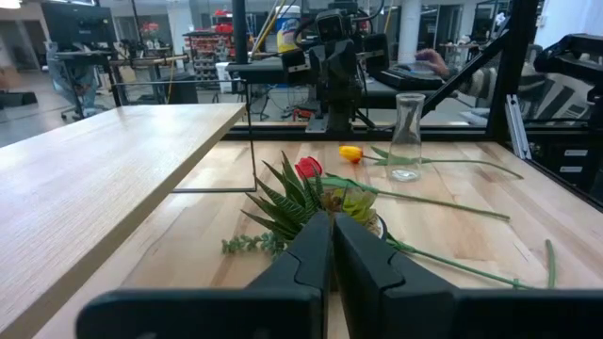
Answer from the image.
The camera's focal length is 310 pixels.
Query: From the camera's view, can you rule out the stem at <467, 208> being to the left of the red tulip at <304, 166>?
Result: Yes.
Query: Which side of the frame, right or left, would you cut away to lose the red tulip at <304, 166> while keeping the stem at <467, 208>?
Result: Left.
